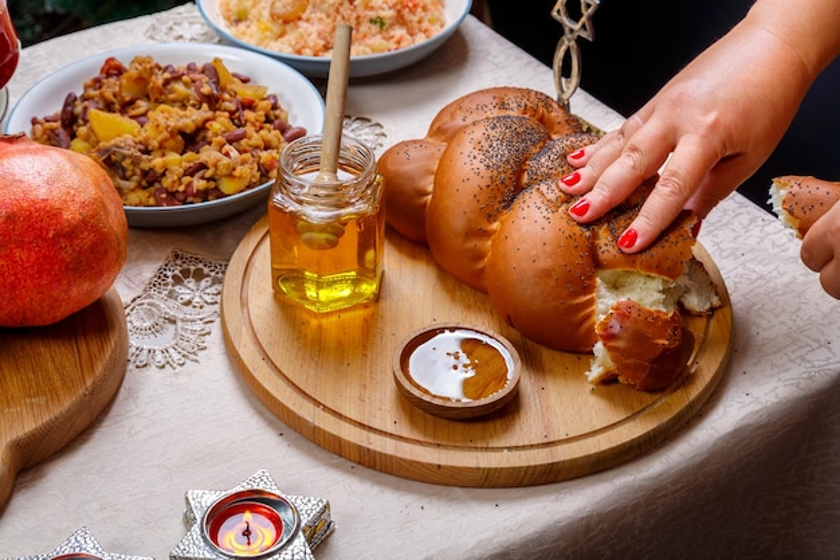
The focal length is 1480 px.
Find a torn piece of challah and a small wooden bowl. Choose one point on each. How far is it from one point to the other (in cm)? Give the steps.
Torn piece of challah: pixel (538, 238), depth ≈ 87.8 cm
Small wooden bowl: pixel (456, 371), depth ≈ 86.0 cm
Offset across the image ≈ 9.2 cm
Depth offset = 87.8 - 86.0 = 1.8 cm
Total distance = √(offset across the image² + depth offset²) = √(9.2² + 1.8²) = 9.4 cm
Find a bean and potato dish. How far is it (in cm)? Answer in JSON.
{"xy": [173, 129], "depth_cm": 99.5}
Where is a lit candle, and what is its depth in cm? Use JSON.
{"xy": [250, 523], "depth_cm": 77.9}
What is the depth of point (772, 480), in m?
0.900
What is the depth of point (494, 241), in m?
0.909
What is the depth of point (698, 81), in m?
0.926
